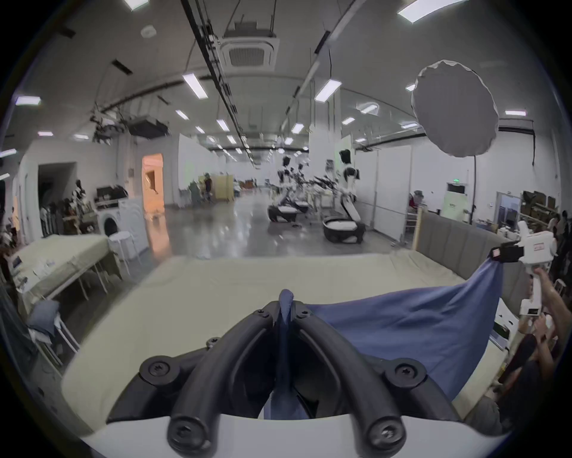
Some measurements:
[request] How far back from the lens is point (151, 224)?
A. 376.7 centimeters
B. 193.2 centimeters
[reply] A
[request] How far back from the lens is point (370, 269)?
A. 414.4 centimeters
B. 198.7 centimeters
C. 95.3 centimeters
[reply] C
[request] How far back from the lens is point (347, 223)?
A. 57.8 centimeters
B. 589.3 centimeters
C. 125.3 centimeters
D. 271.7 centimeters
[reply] D
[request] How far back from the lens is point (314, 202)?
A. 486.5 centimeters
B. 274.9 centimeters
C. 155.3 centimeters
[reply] A
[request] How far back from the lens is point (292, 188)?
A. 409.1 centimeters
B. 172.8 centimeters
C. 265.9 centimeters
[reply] A
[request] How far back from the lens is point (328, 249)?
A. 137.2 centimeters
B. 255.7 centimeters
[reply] B
